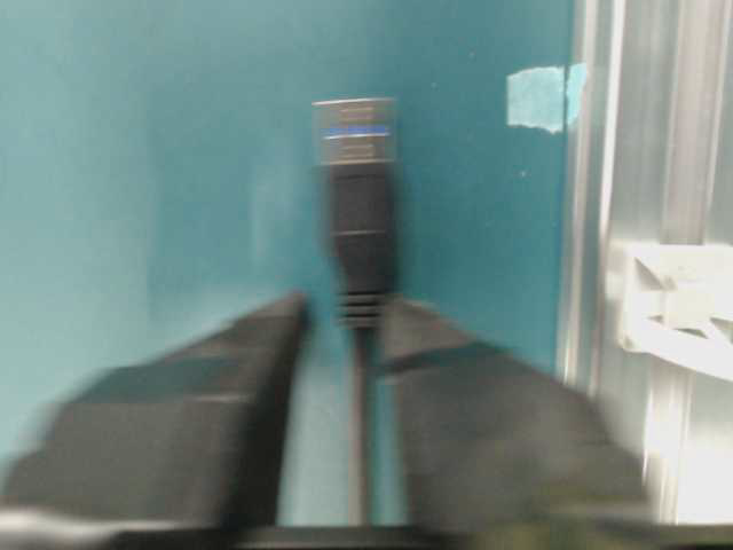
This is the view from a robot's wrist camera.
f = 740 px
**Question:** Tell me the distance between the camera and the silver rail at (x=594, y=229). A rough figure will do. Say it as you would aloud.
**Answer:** fifteen centimetres

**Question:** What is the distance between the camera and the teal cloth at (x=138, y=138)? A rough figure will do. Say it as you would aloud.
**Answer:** sixteen centimetres

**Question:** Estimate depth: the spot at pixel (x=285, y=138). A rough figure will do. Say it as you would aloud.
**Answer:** sixteen centimetres

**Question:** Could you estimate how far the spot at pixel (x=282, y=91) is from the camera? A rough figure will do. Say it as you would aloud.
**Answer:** sixteen centimetres

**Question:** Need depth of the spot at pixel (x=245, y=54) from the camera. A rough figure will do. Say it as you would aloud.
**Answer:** fifteen centimetres

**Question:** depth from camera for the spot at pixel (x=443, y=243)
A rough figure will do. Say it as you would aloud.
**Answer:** seventeen centimetres

